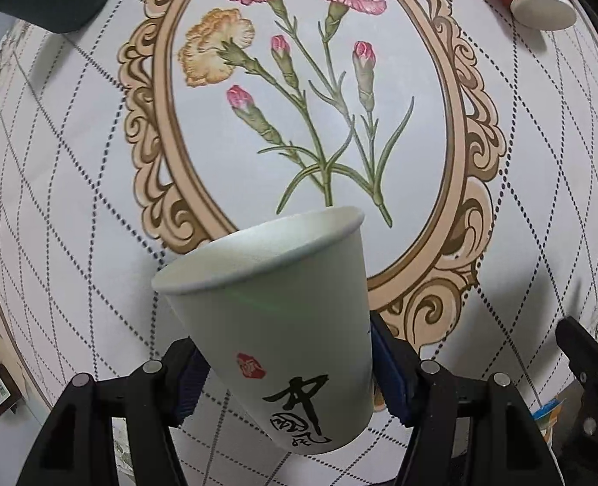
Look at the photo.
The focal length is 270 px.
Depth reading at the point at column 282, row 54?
9.2 in
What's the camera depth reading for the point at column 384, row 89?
9.6 in
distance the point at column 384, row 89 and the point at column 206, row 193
8.8 in
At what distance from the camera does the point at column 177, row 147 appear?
9.7 in
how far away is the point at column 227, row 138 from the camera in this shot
9.8 in
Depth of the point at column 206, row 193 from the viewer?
10.1 in
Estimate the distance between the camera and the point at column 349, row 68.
9.4 in
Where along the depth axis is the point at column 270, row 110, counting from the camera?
9.6 in
